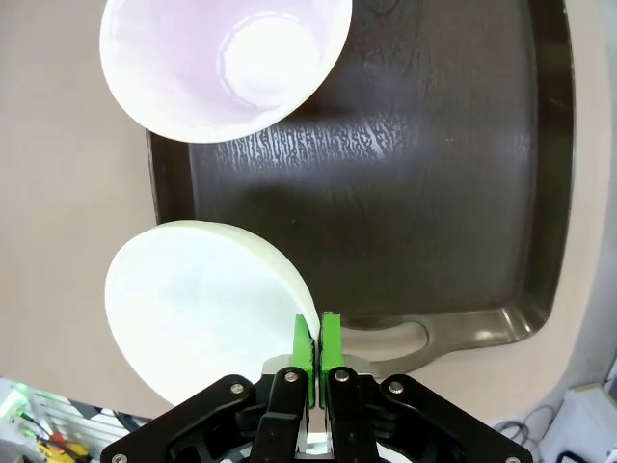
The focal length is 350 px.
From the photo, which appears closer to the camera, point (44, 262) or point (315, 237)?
point (315, 237)

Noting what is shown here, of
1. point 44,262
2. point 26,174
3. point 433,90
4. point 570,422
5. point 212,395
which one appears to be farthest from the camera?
point 570,422

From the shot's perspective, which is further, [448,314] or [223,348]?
[448,314]

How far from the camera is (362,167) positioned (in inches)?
8.87

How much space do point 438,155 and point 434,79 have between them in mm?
52

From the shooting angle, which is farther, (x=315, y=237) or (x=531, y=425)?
(x=531, y=425)

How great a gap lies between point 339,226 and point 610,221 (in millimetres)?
1503

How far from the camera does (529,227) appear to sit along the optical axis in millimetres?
233

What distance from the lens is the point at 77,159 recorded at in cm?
23.6

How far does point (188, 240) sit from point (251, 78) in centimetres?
11.7

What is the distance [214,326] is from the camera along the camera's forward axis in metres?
0.167

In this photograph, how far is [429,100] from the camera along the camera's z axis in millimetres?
210

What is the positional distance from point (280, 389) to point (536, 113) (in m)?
0.247

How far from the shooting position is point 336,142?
0.725 ft

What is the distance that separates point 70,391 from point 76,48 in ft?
1.199

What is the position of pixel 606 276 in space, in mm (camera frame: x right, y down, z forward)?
(1331, 169, 1152)

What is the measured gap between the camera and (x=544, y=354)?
0.901ft

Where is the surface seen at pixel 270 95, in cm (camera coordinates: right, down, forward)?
(-2.4, -8.9, 20.5)

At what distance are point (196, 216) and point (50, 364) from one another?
281 mm

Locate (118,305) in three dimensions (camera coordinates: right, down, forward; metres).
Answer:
(-0.095, 0.033, 0.155)

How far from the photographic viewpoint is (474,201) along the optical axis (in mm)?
229

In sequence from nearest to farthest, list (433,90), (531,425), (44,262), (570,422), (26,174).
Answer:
(433,90)
(26,174)
(44,262)
(570,422)
(531,425)

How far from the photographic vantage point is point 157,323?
0.540ft
